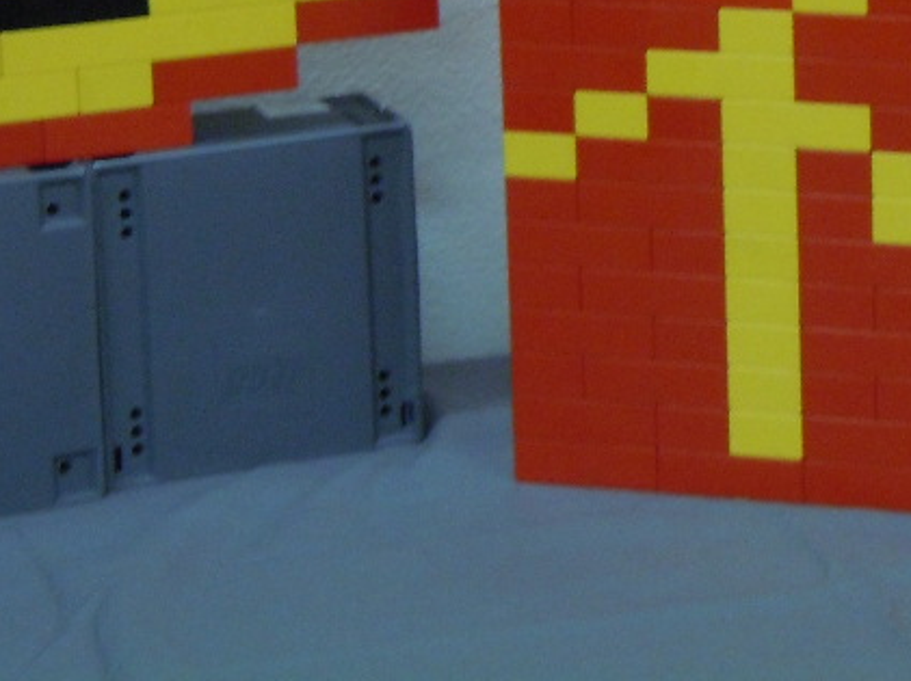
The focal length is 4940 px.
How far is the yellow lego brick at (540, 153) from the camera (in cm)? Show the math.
Edge pixels: (504, 155), (577, 158)
Physical span ~ 3.1 cm
Span in pixels = sqrt((577 - 504)**2 + (158 - 155)**2) = 73 px
Distance from the camera = focal length * physical span / span in pixels = 4940 * 3.1 / 73 = 209.8 cm
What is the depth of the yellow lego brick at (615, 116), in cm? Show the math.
Edge pixels: (574, 115), (648, 117)
Physical span ~ 3.1 cm
Span in pixels = sqrt((648 - 574)**2 + (117 - 115)**2) = 74 px
Distance from the camera = focal length * physical span / span in pixels = 4940 * 3.1 / 74 = 206.9 cm
